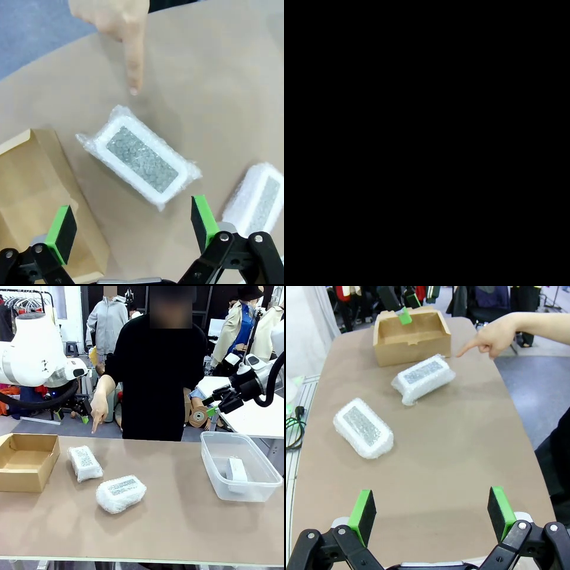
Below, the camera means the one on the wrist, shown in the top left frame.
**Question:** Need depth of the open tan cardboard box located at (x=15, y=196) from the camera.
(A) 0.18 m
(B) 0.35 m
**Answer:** B

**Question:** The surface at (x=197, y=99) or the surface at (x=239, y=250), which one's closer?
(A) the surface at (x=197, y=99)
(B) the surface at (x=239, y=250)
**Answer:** B

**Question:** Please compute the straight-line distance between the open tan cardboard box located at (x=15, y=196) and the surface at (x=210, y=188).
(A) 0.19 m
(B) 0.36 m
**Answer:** B

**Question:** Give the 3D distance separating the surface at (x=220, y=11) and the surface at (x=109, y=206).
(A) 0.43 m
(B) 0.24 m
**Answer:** A

